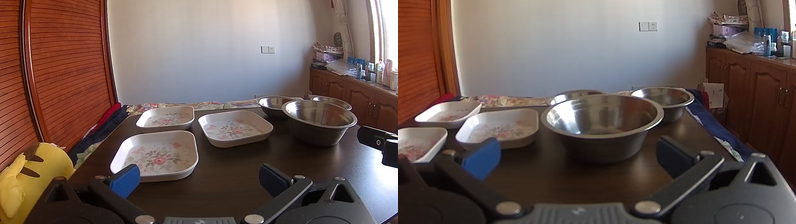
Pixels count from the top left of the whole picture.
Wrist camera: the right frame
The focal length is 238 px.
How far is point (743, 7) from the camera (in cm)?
181.5
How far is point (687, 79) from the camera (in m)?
2.166
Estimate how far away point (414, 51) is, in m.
1.063
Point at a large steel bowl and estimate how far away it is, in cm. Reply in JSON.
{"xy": [602, 126], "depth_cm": 38.9}
